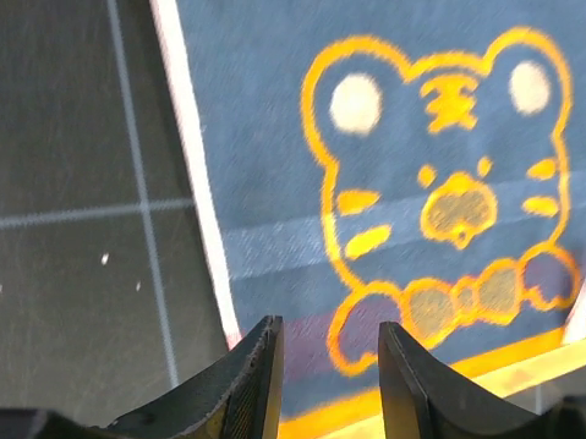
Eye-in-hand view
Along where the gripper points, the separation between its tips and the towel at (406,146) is 12 cm.
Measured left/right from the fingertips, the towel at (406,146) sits 4 cm to the right.
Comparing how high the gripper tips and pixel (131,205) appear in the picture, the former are lower.
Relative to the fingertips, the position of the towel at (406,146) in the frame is higher.
